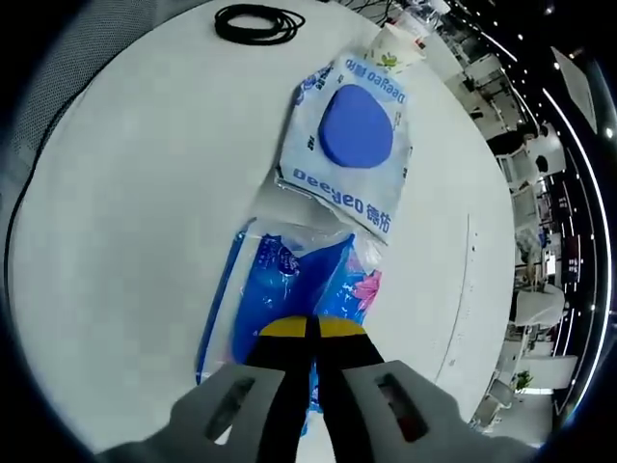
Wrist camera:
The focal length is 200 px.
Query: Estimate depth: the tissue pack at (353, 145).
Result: 6.5 in
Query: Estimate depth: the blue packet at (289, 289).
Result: 4.6 in
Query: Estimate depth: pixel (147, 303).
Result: 3.6 in
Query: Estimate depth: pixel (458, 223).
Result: 10.2 in
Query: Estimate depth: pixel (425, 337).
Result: 7.6 in
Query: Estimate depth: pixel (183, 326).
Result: 4.0 in
